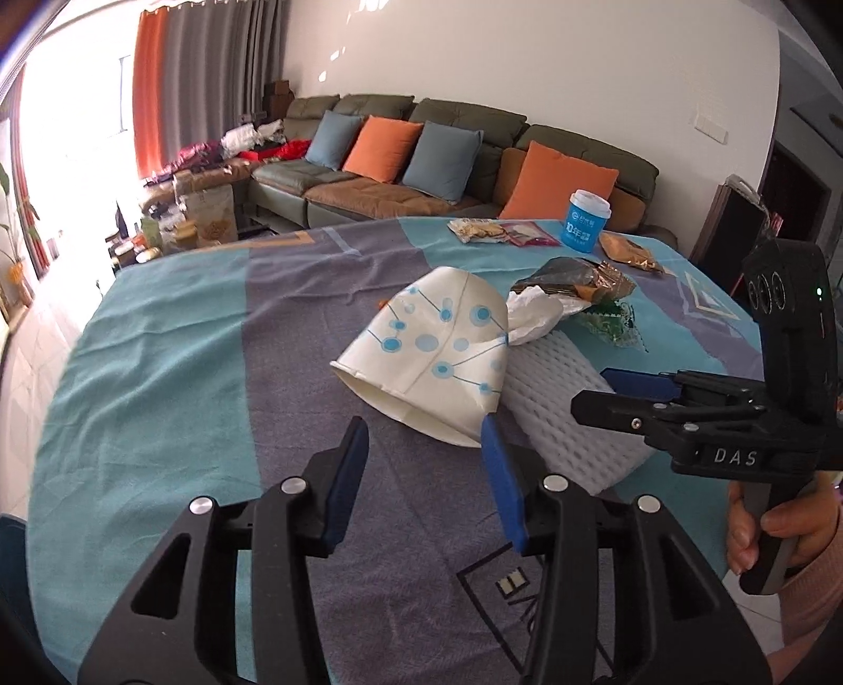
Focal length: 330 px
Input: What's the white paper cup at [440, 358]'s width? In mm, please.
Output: Roughly 73 mm.
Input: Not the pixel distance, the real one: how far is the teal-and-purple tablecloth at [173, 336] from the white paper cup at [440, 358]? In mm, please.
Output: Estimated: 189 mm.
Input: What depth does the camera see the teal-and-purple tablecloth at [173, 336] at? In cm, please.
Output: 18.1 cm, roughly.
